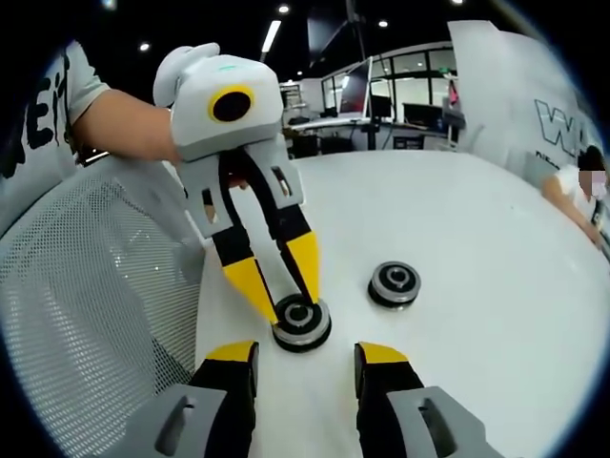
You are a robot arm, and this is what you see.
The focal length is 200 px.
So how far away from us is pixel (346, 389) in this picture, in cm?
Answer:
10.2 cm
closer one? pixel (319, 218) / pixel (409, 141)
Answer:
pixel (319, 218)
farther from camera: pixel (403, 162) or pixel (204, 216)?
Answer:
pixel (403, 162)
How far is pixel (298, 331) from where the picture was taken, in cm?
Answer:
12.1 cm
